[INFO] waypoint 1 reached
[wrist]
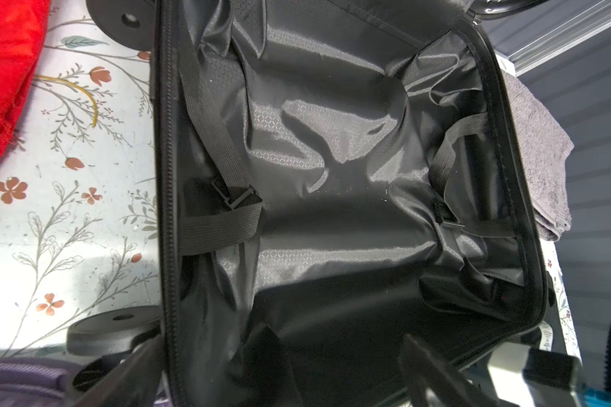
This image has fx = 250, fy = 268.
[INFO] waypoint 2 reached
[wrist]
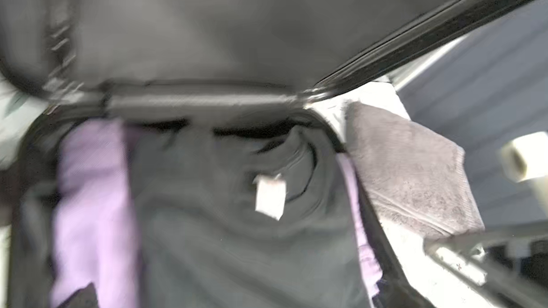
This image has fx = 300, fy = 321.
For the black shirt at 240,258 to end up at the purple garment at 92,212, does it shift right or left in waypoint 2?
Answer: left
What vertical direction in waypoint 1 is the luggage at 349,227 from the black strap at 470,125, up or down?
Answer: down
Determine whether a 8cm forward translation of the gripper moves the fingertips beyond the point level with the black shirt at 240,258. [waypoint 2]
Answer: no
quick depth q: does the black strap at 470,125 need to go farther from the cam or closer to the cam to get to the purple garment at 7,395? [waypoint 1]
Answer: closer
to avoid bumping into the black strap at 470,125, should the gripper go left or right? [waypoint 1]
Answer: left
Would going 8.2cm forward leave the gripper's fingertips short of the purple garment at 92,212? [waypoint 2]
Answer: yes
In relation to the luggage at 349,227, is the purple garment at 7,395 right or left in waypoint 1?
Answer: left
